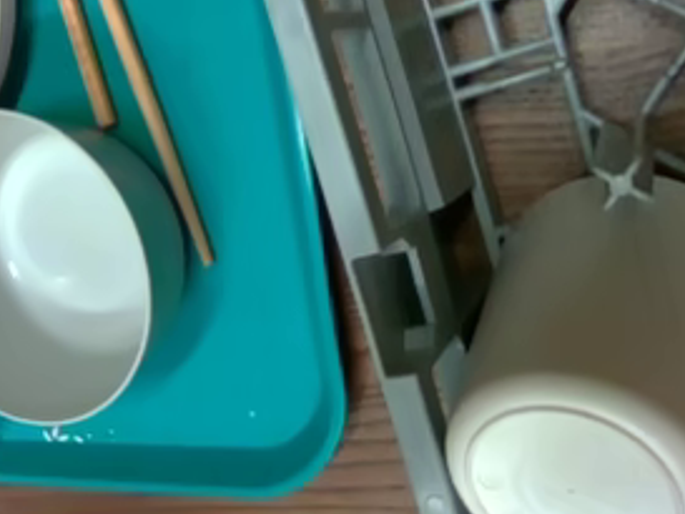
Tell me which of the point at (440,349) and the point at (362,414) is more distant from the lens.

The point at (362,414) is more distant.

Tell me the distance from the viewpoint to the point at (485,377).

Somewhere near 18 cm.

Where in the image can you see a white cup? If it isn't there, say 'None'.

(603,424)

